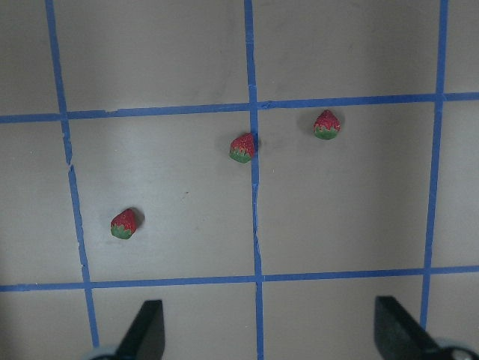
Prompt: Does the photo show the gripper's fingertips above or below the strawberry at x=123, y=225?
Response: below

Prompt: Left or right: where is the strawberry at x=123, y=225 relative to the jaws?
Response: left

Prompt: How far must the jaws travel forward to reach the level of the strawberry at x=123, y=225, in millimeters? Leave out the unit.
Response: 281

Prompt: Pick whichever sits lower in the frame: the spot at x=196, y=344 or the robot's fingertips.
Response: the spot at x=196, y=344

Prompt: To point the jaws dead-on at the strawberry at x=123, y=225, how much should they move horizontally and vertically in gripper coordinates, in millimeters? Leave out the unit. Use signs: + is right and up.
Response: (-164, -28)

